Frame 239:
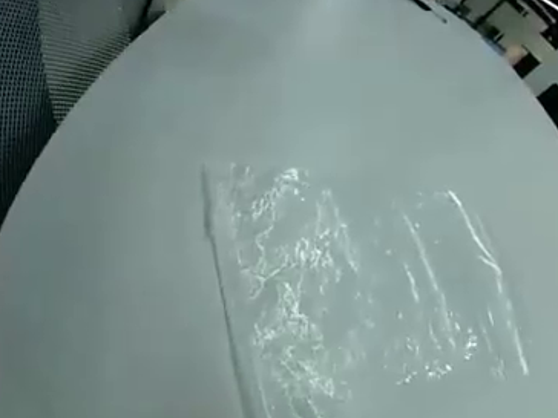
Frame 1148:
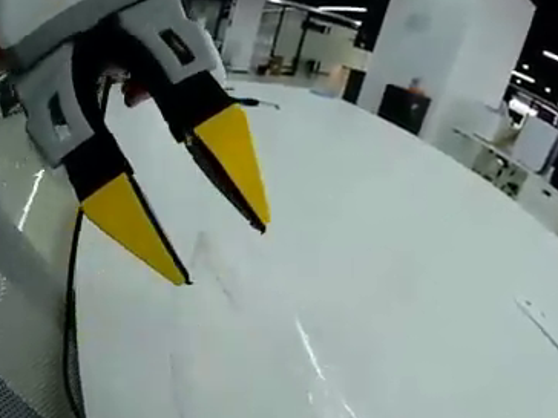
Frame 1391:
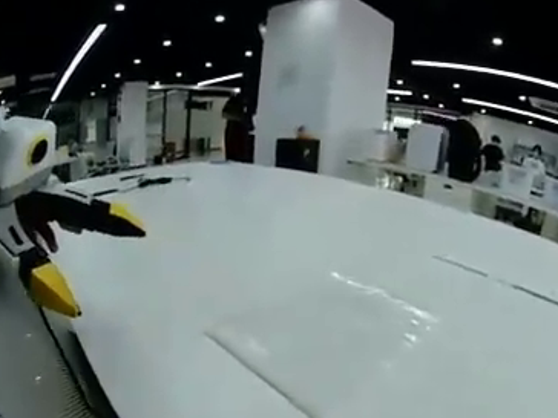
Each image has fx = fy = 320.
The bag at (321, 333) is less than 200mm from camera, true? No
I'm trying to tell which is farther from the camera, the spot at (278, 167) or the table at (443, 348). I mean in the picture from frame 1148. The spot at (278, 167)
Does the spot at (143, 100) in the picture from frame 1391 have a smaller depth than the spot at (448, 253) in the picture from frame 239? No
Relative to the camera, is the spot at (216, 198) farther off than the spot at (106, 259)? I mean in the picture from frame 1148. Yes
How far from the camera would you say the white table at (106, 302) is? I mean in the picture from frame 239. Approx. 125mm
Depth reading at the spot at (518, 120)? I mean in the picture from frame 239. Approx. 571mm
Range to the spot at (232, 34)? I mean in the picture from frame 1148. Approx. 5724mm
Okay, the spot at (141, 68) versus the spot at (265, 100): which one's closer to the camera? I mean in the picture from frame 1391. The spot at (265, 100)
